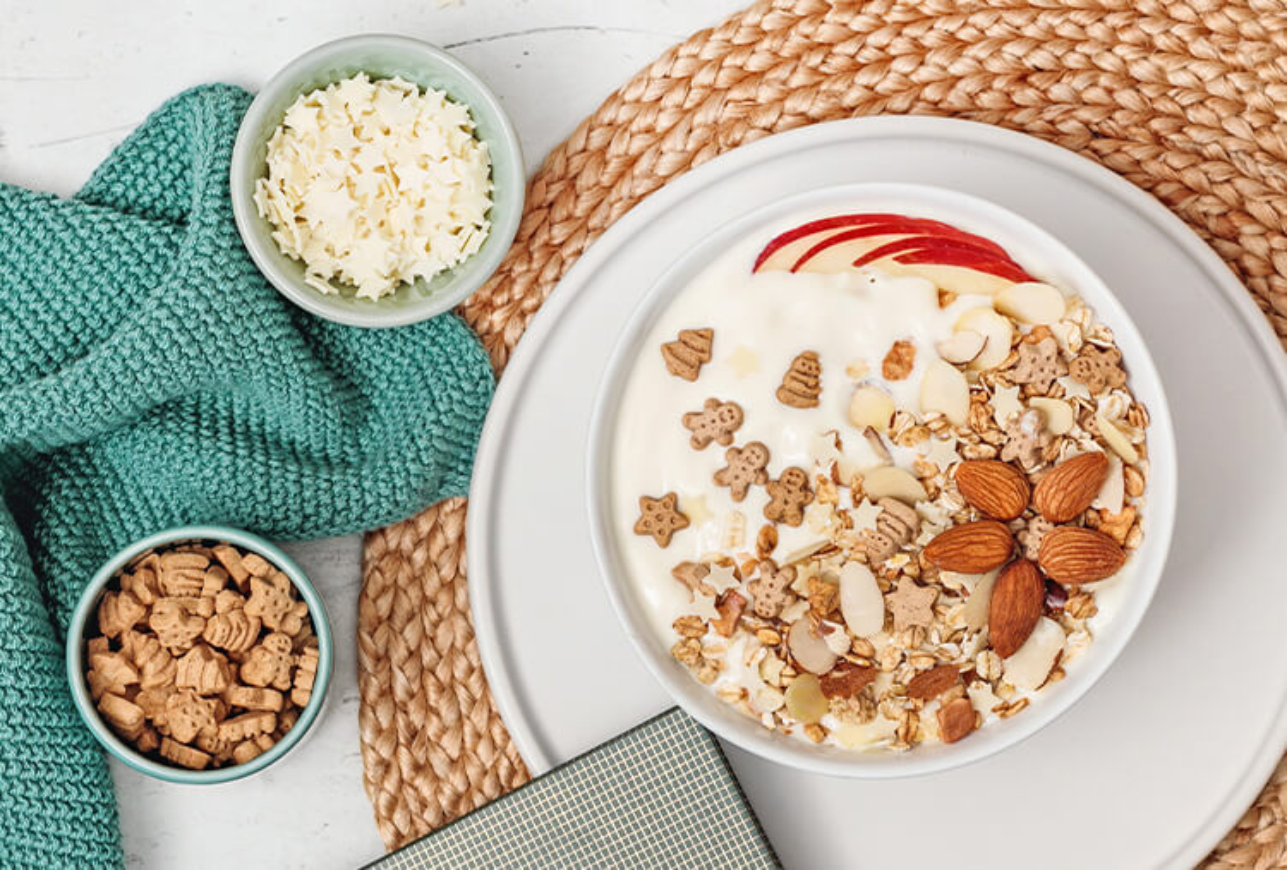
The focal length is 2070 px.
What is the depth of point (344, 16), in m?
0.577
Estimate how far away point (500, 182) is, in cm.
55.7
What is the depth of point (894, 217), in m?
0.501
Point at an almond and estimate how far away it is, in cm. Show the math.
Position in the image: (1015, 606)
Edges: (1003, 658), (1027, 560)
Size in pixels = √((1027 − 1003)² + (658 − 560)²) = 101 px
Actual size ≈ 2.4 cm
Depth = focal length × actual size / size in pixels = 2070 × 2.4 / 101 = 49.2 cm
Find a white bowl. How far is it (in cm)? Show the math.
Position in the image: (1040, 266)
Edges: (783, 761), (994, 205)
Size in pixels = √((994 − 783)² + (761 − 205)²) = 595 px
Actual size ≈ 14.3 cm
Depth = focal length × actual size / size in pixels = 2070 × 14.3 / 595 = 49.7 cm
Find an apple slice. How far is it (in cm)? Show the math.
Position in the image: (872, 227)
Edges: (755, 258), (1003, 247)
Size in pixels = √((1003 − 755)² + (258 − 247)²) = 248 px
Actual size ≈ 6.0 cm
Depth = focal length × actual size / size in pixels = 2070 × 6.0 / 248 = 50.1 cm
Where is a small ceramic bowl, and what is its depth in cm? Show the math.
Position in the image: (378, 66)
Edges: (330, 45), (429, 316)
Size in pixels = √((429 − 330)² + (316 − 45)²) = 289 px
Actual size ≈ 7.7 cm
Depth = focal length × actual size / size in pixels = 2070 × 7.7 / 289 = 55.2 cm
